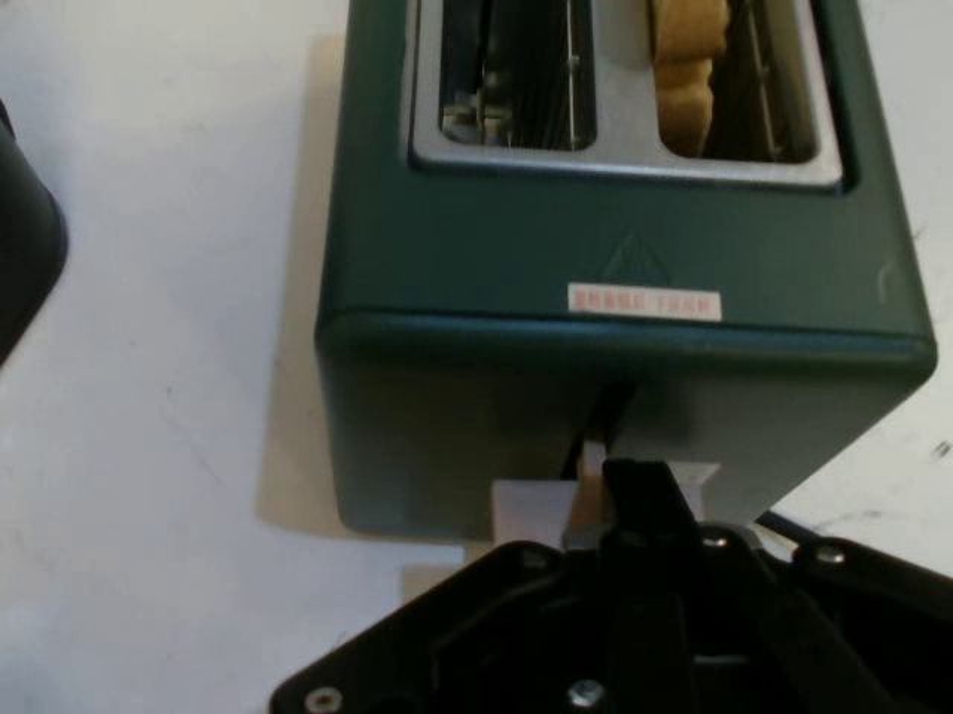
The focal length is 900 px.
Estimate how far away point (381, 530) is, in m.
0.295
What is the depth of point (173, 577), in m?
0.300
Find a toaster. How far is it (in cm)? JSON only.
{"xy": [551, 281], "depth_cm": 17.8}
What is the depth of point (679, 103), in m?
0.201
